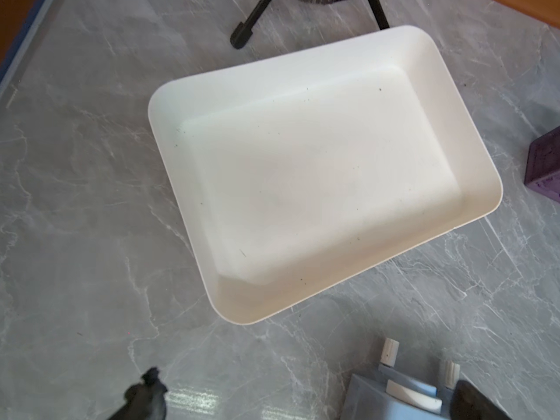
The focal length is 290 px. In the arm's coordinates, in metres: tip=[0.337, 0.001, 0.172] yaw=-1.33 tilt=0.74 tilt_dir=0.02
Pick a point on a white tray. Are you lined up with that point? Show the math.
White tray: pixel (327, 159)
Where the gripper would land if lowered vertically: (274, 346)
Gap right in the picture ≈ 0.045 m
Gap up in the picture ≈ 0.159 m
Picture right, in the arm's axes = (cos(yaw), sin(yaw)) = (cos(-1.33), sin(-1.33)) = (0.238, -0.971)
Picture up, in the arm's axes = (-sin(yaw), cos(yaw)) = (0.971, 0.238)
Move = gap right * picture right + gap up * picture up = 0.045 * (0.238, -0.971) + 0.159 * (0.971, 0.238) = (0.165, -0.006) m
New position = tip + move = (0.337, 0.001) + (0.165, -0.006) = (0.502, -0.005) m
Length of the move = sqrt(0.165^2 + (-0.006)^2) = 0.165 m
Lined up (within 0.02 m)? 0.165 >= 0.02, so no
